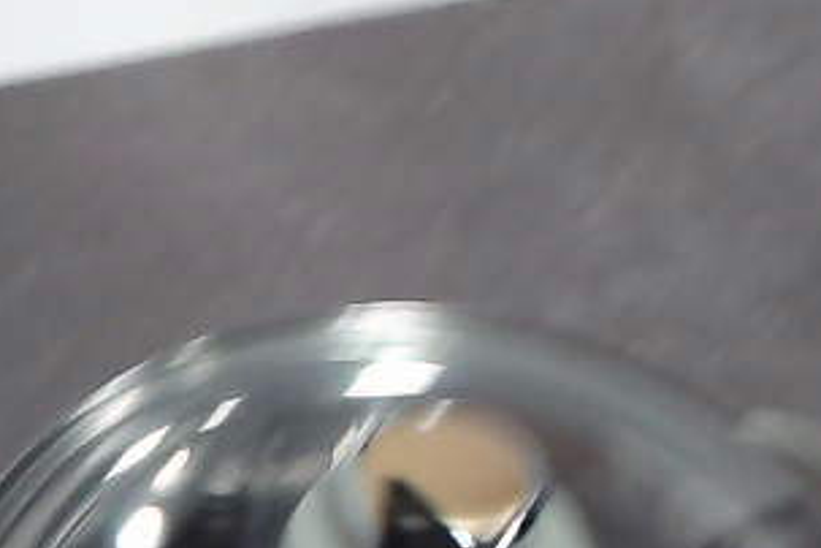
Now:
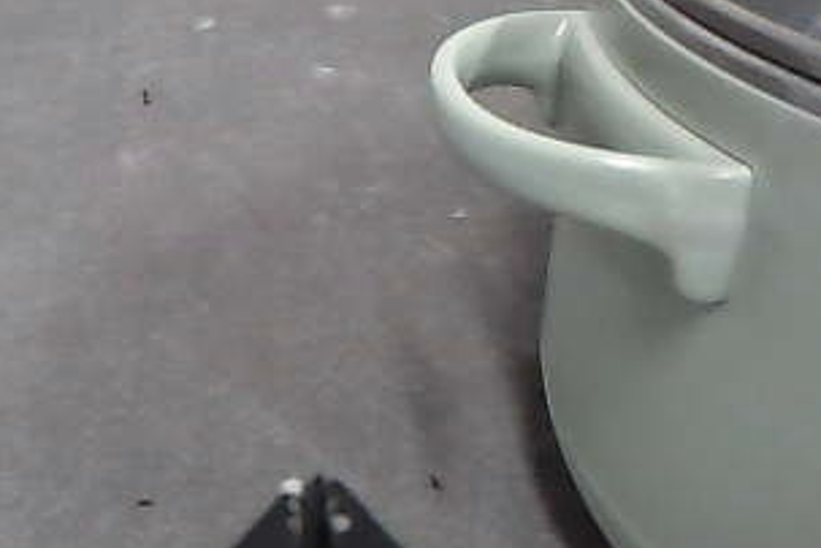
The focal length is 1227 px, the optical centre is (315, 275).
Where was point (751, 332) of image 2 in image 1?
out of view
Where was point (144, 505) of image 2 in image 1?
out of view
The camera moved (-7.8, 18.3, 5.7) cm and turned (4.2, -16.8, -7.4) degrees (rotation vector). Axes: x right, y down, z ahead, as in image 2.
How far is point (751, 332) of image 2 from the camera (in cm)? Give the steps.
Same point in image 1: out of view, so can't triangulate
Depth by eye: about 20.7 cm
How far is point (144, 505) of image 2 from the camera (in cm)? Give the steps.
Same point in image 1: out of view, so can't triangulate
Depth by eye: about 31.2 cm
